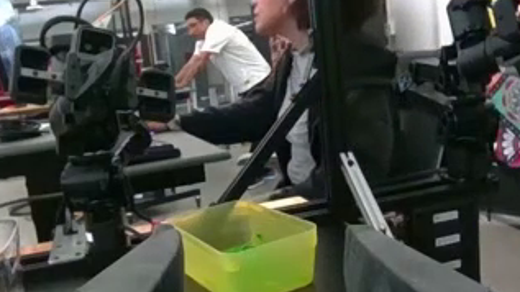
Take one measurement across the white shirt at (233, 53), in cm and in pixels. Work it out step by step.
True span ~ 36.1 cm
Edge pixels: (218, 69), (249, 39)
Span in the image = sqrt((249 - 218)**2 + (69 - 39)**2) = 43 px
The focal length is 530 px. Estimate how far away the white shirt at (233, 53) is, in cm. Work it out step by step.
Depth = focal length * true span / span in the image = 530 * 36.1 / 43 = 445.0 cm
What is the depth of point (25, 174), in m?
1.11
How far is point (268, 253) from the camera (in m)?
0.57
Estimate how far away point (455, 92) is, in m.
0.82
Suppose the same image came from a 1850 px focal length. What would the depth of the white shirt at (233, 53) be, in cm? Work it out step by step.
Depth = focal length * true span / span in the image = 1850 * 36.1 / 43 = 1553.1 cm
